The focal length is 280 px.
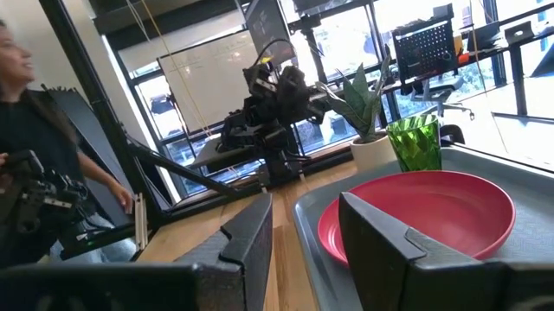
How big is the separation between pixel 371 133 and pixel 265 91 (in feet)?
0.83

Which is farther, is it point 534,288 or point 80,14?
point 80,14

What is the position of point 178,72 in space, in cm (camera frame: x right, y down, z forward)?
(-123.5, -100.2, 332.2)

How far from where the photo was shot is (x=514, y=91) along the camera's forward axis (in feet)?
9.86

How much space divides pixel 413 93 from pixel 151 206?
3.52m

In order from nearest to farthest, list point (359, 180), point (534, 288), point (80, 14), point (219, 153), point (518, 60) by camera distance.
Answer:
point (534, 288) → point (359, 180) → point (219, 153) → point (518, 60) → point (80, 14)

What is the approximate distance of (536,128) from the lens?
2528 millimetres

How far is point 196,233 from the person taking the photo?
651 mm

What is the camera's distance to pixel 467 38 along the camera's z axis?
7.815 ft

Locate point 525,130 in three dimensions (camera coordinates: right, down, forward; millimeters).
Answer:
(2233, -245, 2565)

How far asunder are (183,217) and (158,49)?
128.62 inches

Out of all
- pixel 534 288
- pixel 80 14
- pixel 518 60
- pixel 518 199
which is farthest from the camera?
pixel 80 14

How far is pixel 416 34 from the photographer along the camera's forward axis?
7.515 feet

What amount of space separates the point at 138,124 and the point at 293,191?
3.37 meters

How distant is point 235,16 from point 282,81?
128.77 inches

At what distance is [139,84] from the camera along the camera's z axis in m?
3.46

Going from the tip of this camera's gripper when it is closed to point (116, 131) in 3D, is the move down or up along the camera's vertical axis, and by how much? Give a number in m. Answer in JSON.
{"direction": "up", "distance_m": 0.081}

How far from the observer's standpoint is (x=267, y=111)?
65.1 cm

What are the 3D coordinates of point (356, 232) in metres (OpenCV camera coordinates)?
(0.023, 0.024, 0.087)

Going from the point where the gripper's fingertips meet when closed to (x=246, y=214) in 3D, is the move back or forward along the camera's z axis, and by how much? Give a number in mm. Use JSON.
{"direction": "back", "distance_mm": 26}

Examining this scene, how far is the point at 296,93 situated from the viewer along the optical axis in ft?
1.88

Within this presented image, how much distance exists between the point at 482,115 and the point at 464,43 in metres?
1.34

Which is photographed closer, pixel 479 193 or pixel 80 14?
pixel 479 193

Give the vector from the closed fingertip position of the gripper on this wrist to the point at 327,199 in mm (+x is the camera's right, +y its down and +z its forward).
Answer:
(82, 72, 477)

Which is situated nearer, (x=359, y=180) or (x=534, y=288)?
(x=534, y=288)

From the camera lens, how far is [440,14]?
7.329 feet

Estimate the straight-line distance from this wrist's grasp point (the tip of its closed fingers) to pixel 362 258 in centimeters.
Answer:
3.1
